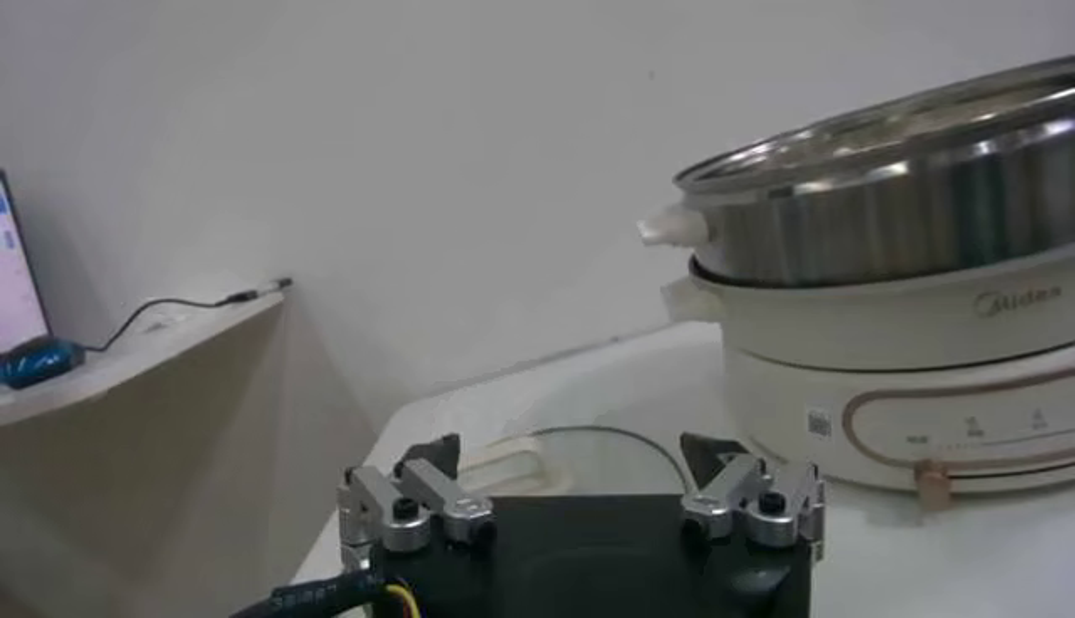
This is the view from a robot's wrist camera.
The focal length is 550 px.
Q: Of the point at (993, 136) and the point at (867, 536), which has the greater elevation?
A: the point at (993, 136)
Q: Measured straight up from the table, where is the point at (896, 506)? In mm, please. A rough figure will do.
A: roughly 0 mm
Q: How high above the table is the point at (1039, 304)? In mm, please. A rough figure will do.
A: roughly 123 mm
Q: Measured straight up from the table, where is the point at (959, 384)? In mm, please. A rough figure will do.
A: roughly 87 mm
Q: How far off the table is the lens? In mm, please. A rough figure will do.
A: roughly 259 mm
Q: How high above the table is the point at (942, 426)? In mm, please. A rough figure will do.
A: roughly 63 mm
